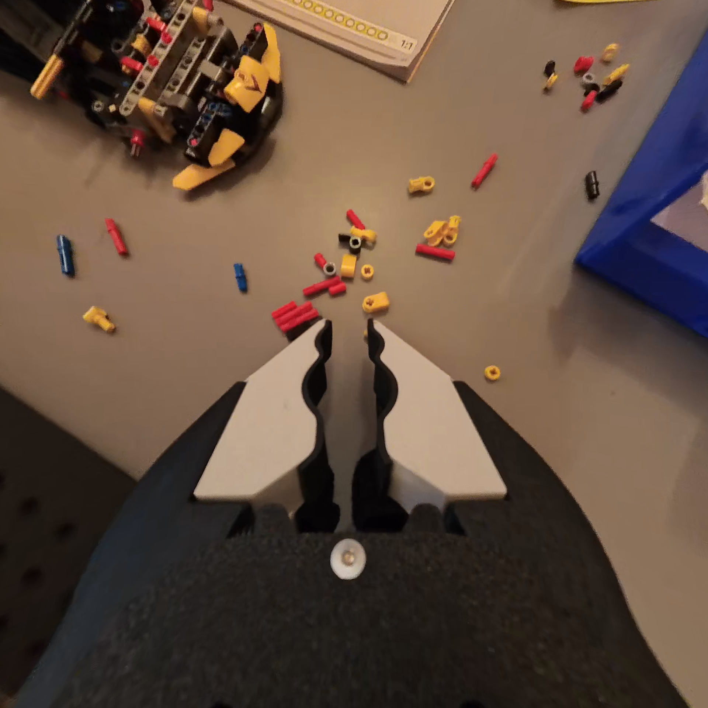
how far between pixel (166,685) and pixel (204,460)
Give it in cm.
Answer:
About 3.9 cm
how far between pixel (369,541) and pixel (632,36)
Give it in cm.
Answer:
About 34.8 cm
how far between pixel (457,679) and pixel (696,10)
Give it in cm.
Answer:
About 39.7 cm
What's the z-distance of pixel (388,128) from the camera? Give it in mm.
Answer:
About 195 mm
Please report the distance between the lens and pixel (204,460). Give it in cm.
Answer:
About 7.1 cm
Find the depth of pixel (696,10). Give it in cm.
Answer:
About 20.6 cm
